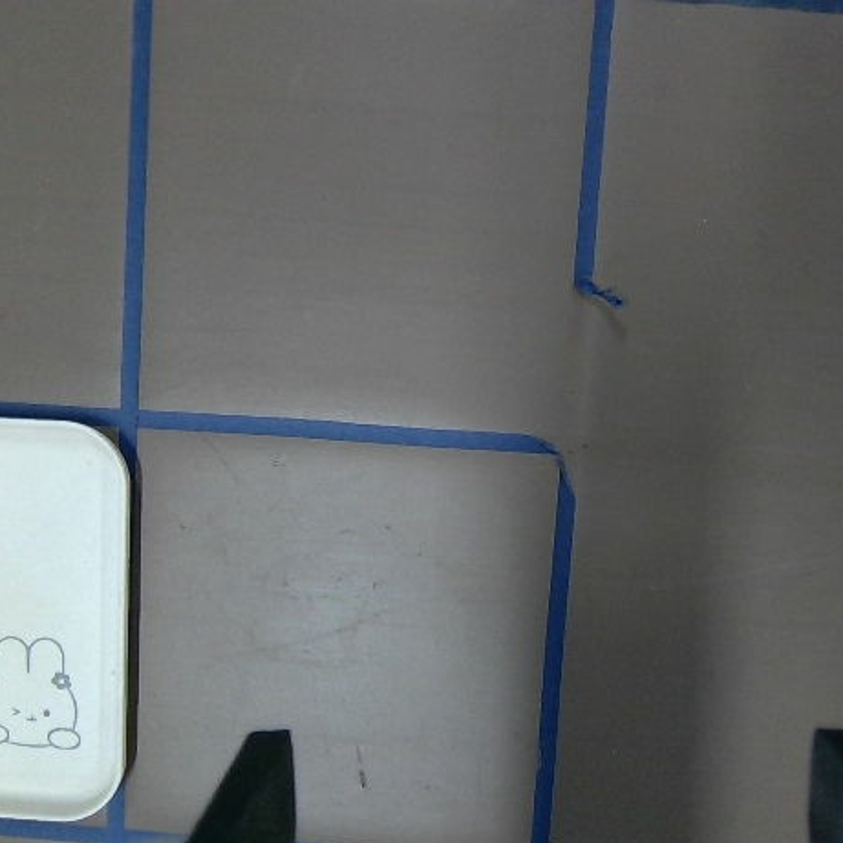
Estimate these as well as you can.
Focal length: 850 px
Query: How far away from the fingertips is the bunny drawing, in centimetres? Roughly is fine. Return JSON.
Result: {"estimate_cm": 43}
